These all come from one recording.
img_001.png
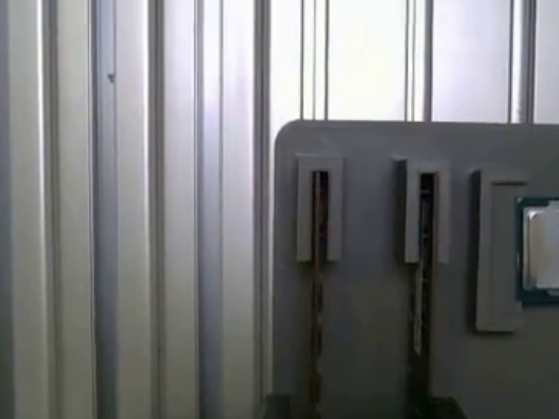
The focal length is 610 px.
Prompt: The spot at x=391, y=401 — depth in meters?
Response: ~0.22 metres

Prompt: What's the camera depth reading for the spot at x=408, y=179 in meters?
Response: ~0.20 metres

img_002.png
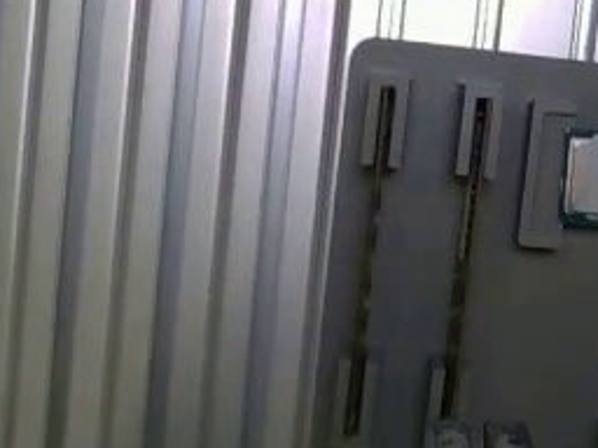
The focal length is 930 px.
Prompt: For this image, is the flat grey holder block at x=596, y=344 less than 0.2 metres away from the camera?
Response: No

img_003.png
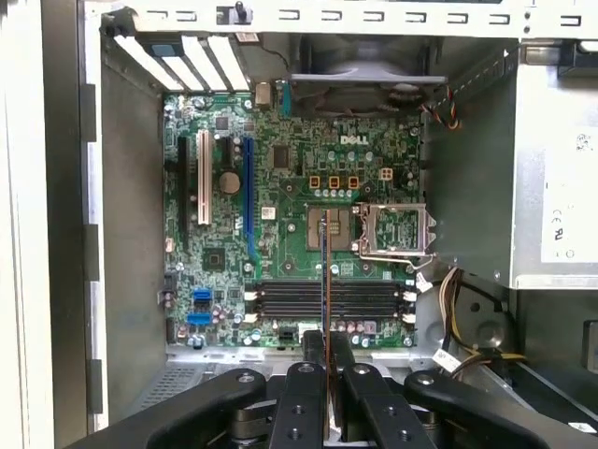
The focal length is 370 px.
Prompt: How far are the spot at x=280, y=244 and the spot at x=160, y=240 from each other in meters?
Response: ~0.11 metres

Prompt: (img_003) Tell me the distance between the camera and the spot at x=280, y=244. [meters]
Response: ~0.35 metres

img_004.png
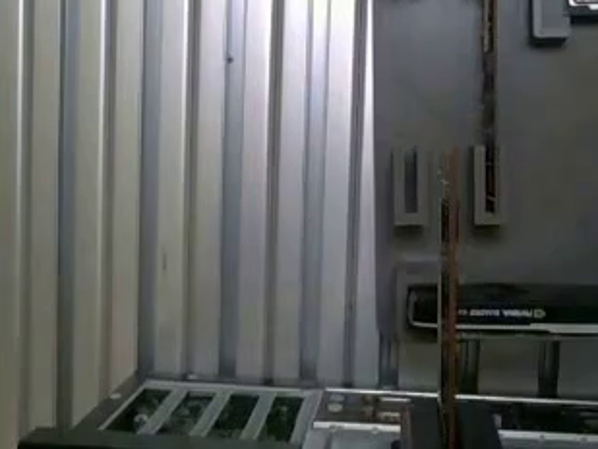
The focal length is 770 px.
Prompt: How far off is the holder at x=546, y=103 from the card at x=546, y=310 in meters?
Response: ~0.11 metres

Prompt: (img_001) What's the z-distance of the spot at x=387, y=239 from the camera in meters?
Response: ~0.22 metres

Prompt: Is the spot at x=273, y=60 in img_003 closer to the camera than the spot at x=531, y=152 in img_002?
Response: Yes

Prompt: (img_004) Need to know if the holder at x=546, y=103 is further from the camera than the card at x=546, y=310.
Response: Yes

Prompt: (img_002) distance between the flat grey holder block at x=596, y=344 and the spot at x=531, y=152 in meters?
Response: ~0.08 metres

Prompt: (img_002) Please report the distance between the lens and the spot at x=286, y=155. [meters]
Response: ~0.37 metres

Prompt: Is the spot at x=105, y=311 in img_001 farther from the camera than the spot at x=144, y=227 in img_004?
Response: No

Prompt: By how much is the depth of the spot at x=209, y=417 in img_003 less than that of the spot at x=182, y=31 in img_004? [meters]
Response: 0.27 metres

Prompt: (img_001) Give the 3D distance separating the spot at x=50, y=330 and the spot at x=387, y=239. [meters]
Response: ~0.13 metres

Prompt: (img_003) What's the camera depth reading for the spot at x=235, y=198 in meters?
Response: ~0.35 metres

